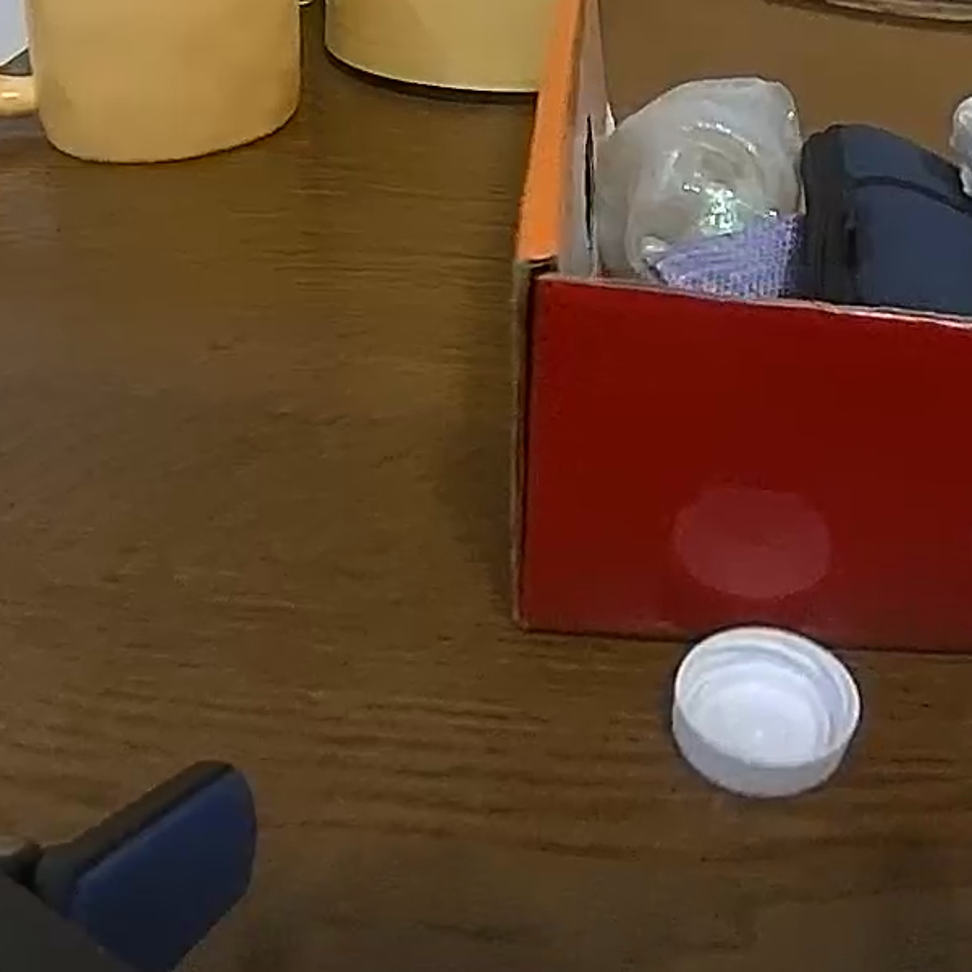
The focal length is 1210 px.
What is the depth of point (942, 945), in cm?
16.7
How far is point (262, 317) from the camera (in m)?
0.291
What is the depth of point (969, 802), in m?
0.189
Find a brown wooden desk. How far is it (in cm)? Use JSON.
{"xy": [2, 447], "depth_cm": 24.0}
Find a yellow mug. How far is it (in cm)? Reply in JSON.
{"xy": [164, 42], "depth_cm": 33.9}
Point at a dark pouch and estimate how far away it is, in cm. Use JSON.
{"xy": [924, 236], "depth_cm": 22.1}
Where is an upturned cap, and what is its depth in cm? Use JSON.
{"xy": [765, 709], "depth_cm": 19.1}
